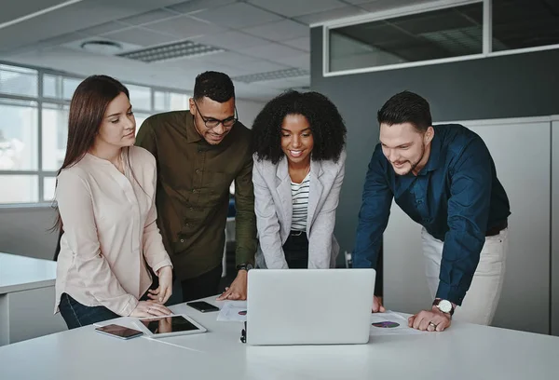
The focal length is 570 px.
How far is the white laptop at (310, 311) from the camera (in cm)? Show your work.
Edge pixels: (246, 309), (372, 309)
Actual span across the line of sight: about 34.7 cm
Span in the image = 372 - 246 = 126 px
Depth = focal length * actual span / span in the image = 570 * 34.7 / 126 = 157.0 cm
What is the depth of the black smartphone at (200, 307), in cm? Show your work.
Edge pixels: (186, 303), (219, 309)
Actual span across the line of sight: about 12.2 cm
Span in the image = sqrt((219 - 186)^2 + (309 - 303)^2) = 34 px
Depth = focal length * actual span / span in the image = 570 * 12.2 / 34 = 204.5 cm
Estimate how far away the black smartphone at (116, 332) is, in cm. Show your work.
Edge pixels: (95, 328), (142, 334)
Actual span across the line of sight: about 14.3 cm
Span in the image = sqrt((142 - 95)^2 + (334 - 328)^2) = 47 px
Depth = focal length * actual span / span in the image = 570 * 14.3 / 47 = 173.4 cm
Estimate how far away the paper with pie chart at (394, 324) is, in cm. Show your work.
Edge pixels: (370, 334), (424, 332)
Actual span across the line of sight: about 17.6 cm
Span in the image = sqrt((424 - 370)^2 + (334 - 332)^2) = 54 px
Depth = focal length * actual span / span in the image = 570 * 17.6 / 54 = 185.8 cm
